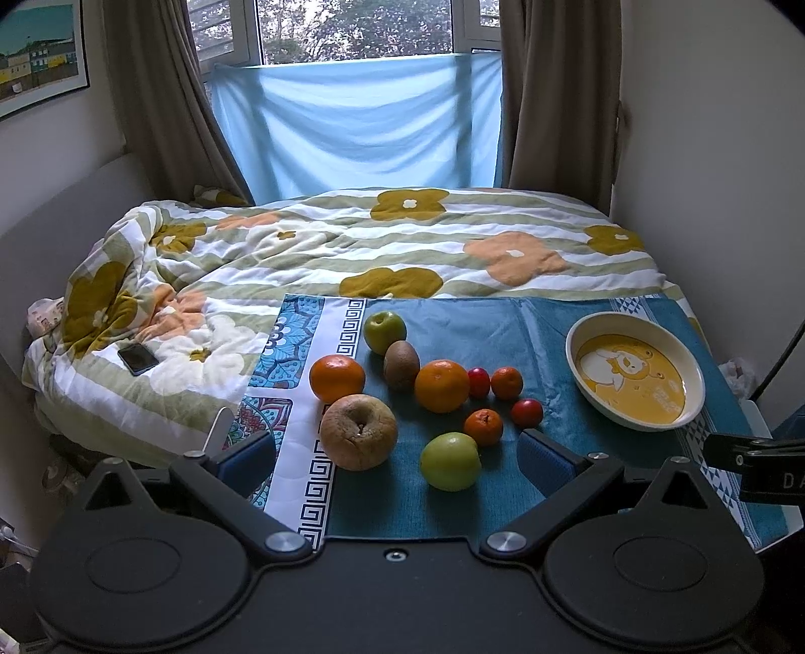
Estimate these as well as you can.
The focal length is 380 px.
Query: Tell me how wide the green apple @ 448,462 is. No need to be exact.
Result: I'd put it at 5 cm.
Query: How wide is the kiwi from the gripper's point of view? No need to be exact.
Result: Probably around 4 cm.
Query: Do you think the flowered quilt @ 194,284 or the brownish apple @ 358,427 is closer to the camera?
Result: The brownish apple sits closer.
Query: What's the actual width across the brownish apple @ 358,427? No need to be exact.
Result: Around 7 cm, I'd say.
